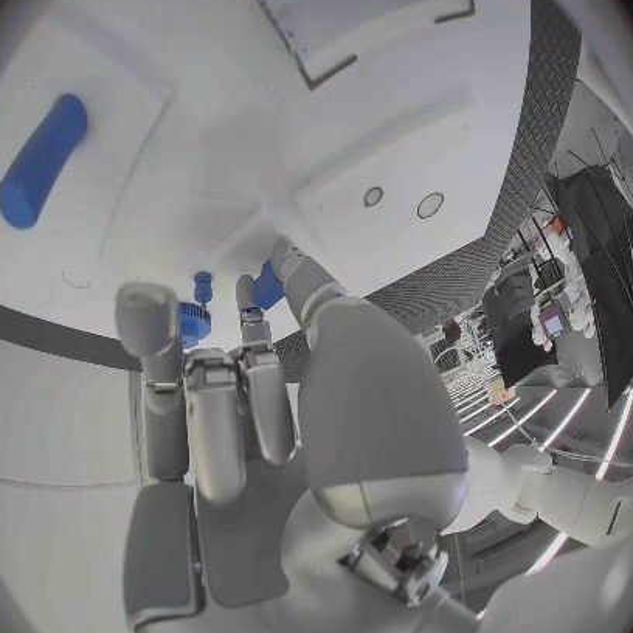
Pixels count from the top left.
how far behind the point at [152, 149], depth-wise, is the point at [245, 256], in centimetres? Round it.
8 centimetres
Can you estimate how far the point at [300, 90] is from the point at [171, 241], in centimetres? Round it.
10 centimetres
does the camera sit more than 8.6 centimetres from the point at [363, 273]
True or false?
true
